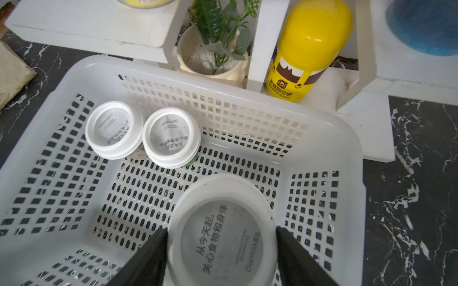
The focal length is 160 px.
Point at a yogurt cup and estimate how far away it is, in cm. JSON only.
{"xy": [223, 249], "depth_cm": 8.3}
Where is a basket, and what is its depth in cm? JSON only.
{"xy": [322, 123], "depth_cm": 17.5}
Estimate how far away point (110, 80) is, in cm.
21.9
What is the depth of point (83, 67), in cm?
20.1
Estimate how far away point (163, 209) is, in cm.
24.6
